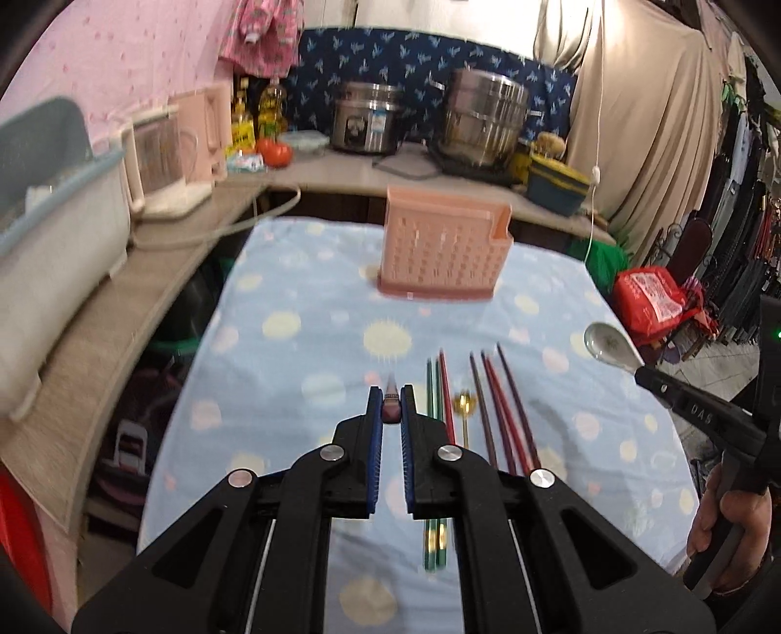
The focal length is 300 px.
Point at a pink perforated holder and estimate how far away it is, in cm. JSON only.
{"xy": [445, 247], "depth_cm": 39.3}
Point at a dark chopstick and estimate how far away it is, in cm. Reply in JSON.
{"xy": [478, 388], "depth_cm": 33.7}
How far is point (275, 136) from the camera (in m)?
0.850
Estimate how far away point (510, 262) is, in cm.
57.0
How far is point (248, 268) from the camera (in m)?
0.453
